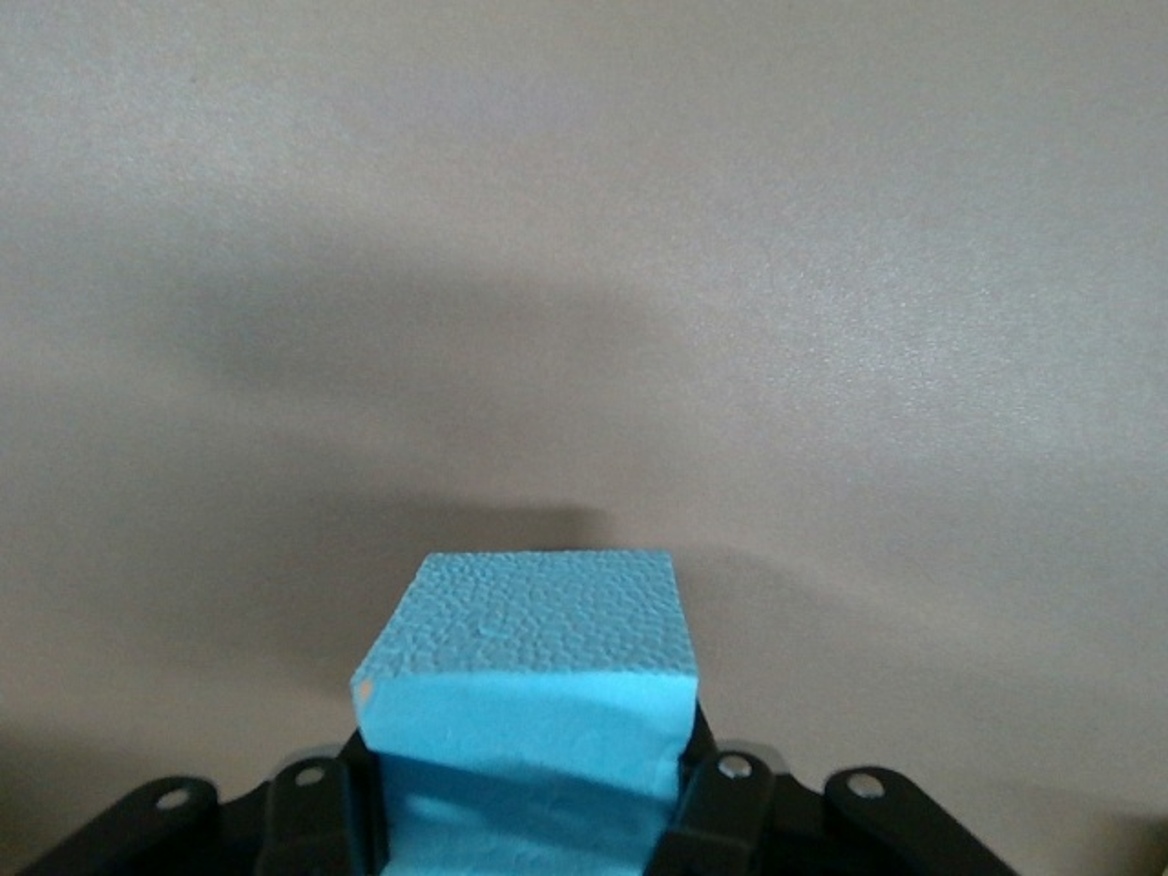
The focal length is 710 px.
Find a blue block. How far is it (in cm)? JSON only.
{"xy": [524, 688], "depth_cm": 11.9}
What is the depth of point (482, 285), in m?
0.200
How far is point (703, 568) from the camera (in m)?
0.212
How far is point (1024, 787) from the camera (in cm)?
22.1
